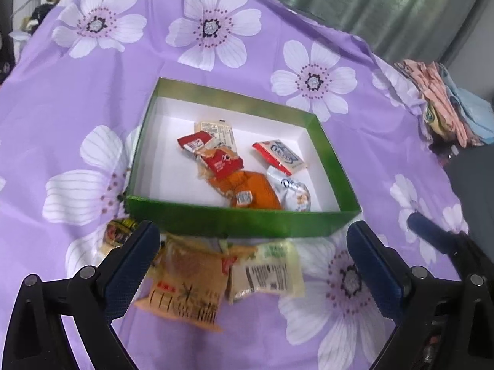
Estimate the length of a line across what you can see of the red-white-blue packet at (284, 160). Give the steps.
Physical size ≈ 6.7 cm
Edge pixels: (262, 141), (297, 171)
Size in pixels = √((297 - 262)² + (171 - 141)²) = 46 px
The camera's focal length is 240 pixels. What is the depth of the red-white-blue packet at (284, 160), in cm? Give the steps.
Depth = focal length × physical size / size in pixels = 240 × 6.7 / 46 = 35.0 cm
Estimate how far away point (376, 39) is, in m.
0.951
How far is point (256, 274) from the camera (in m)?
0.215
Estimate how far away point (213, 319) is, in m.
0.157
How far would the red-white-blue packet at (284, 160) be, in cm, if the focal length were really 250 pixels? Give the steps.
Depth = focal length × physical size / size in pixels = 250 × 6.7 / 46 = 36.4 cm
